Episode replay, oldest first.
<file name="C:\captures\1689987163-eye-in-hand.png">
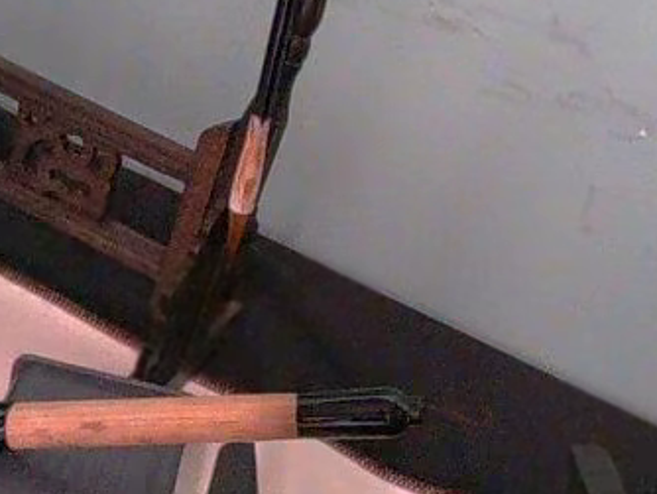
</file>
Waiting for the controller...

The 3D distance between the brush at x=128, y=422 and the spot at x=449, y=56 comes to twenty-eight centimetres.
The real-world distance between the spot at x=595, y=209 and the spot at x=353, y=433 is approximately twenty-six centimetres.
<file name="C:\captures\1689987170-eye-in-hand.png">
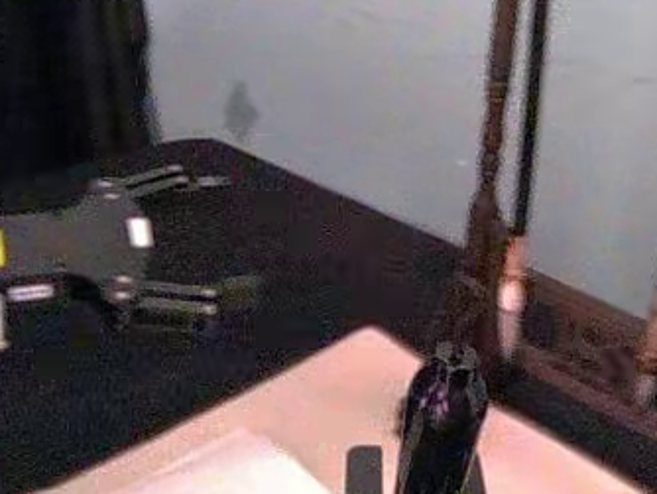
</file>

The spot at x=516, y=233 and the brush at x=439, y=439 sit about twenty-eight centimetres from each other.
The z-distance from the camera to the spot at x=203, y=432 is forty-seven centimetres.
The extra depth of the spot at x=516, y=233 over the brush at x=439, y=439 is twenty-six centimetres.
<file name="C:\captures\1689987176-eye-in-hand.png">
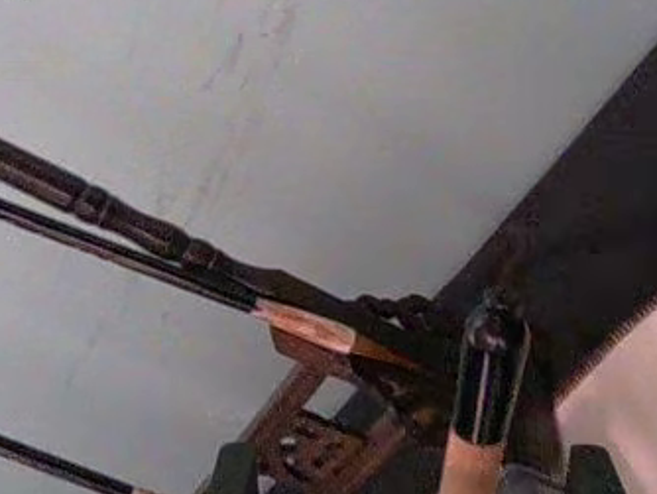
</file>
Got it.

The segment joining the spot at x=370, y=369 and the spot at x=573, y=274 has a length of twelve centimetres.
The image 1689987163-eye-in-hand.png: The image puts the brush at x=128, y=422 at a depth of twenty-two centimetres.
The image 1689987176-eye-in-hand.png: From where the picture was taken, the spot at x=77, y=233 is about twenty-seven centimetres away.
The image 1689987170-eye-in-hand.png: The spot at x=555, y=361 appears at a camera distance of forty-two centimetres.
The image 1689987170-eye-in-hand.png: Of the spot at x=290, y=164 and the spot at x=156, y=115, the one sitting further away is the spot at x=156, y=115.
